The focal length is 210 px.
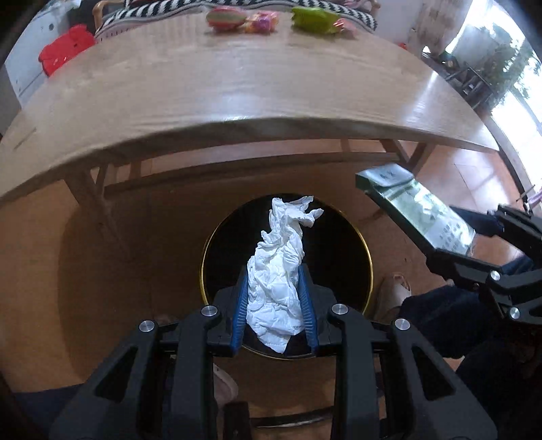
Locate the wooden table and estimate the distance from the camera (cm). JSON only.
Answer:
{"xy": [236, 84], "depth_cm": 13.4}

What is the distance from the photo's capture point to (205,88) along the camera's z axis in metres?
0.129

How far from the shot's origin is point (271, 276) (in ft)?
0.364

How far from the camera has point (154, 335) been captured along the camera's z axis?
0.201 feet

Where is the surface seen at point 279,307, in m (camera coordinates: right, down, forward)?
(0.004, 0.048, 0.107)

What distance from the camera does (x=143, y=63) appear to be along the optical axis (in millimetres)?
152

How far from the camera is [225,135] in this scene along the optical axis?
0.402ft

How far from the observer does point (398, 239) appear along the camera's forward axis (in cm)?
60.8

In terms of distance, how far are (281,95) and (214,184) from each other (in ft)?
1.630

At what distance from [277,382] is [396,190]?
1.651ft

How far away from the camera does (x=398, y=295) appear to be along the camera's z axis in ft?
1.545

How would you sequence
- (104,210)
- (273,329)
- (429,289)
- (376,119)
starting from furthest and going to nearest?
(429,289)
(104,210)
(376,119)
(273,329)

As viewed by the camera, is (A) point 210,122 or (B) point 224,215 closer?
(A) point 210,122

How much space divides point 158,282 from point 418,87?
2.261 ft

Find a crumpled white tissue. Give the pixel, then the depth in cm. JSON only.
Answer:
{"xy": [278, 284], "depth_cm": 10.7}

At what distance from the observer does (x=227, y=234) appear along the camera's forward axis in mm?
300

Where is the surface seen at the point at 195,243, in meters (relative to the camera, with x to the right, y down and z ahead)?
(-0.198, 0.064, 0.518)

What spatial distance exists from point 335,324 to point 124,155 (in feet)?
0.504

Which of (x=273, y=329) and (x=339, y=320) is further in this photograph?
(x=273, y=329)

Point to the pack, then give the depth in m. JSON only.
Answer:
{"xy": [420, 210], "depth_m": 0.120}
